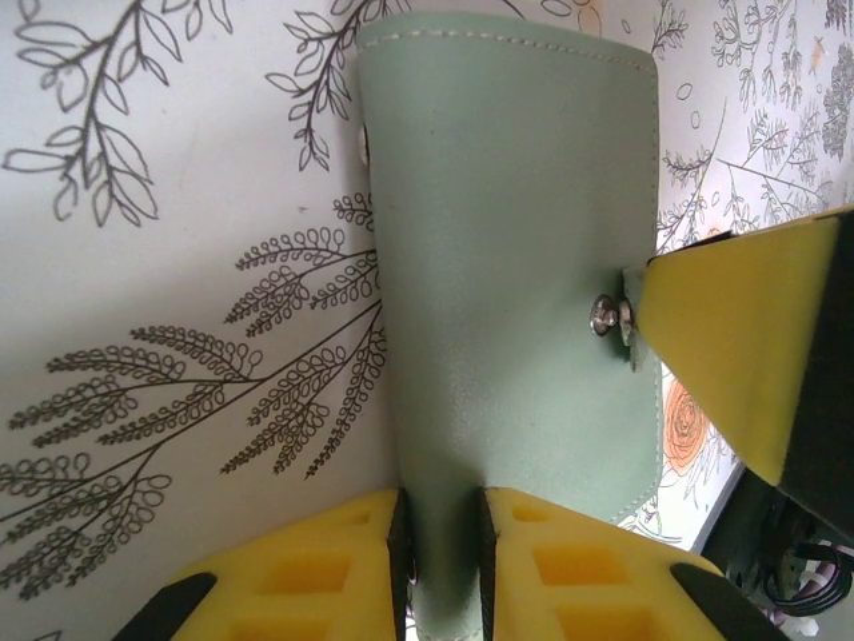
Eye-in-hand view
To point my fingers straight at the pale green leather card holder at (514, 127), up or down in my image? Tell me briefly.
=> Up, in the camera frame.
Lateral offset direction of the pale green leather card holder at (514, 127) relative to the TCP: left or right? Tell me briefly.
=> Confirmed: right.
How far past the fingertips, in the pointing direction, is the pale green leather card holder at (514, 127)? Tell me briefly.
=> 2 cm forward.
